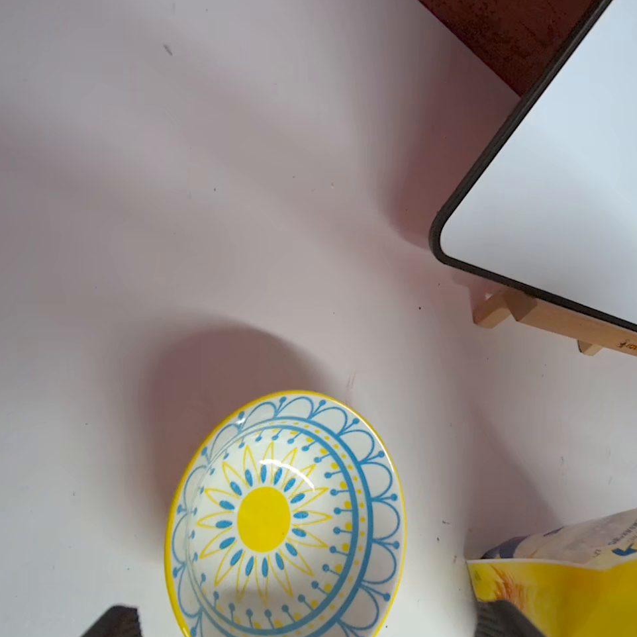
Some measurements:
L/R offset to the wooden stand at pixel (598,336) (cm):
24.0 right
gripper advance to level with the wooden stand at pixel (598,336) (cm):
28.0
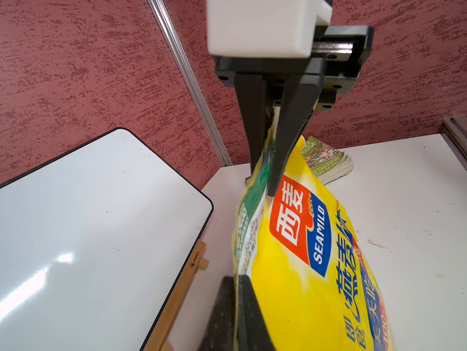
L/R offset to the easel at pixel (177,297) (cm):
10.0 left
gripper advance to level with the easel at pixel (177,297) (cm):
15.2
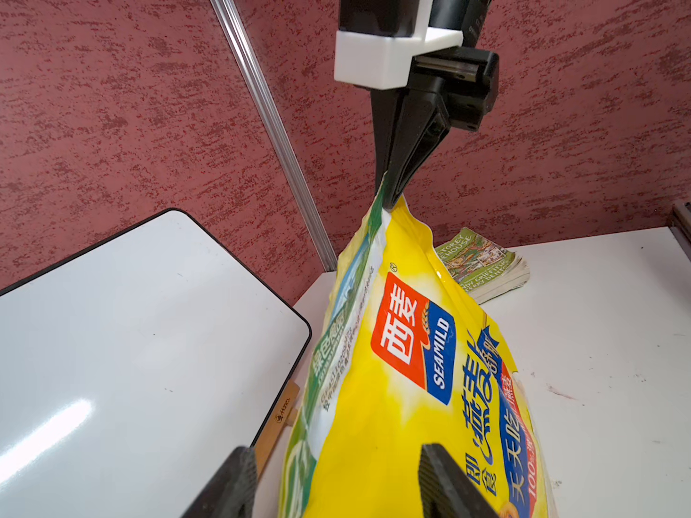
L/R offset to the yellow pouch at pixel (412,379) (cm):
4.1 right
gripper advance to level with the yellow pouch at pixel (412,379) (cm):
7.1
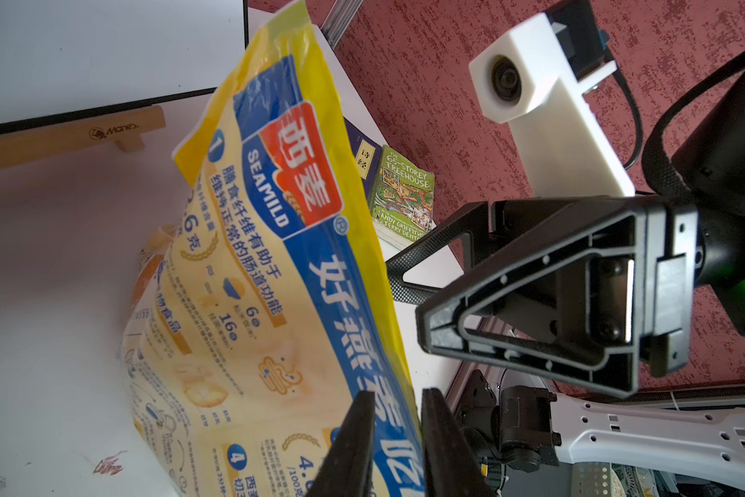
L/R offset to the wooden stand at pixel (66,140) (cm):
26.1 left
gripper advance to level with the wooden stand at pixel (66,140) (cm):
17.2
